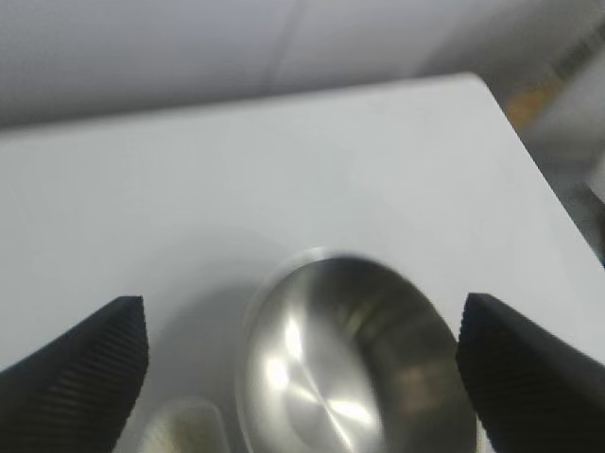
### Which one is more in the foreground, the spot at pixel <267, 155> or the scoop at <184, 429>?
scoop at <184, 429>

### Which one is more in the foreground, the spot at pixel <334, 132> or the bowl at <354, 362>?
bowl at <354, 362>

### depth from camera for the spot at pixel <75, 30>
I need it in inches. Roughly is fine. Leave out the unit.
19

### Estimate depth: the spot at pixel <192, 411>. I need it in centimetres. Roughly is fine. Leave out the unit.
42

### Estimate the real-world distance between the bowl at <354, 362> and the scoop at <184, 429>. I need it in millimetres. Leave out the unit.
164

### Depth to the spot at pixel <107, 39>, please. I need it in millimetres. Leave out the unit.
502

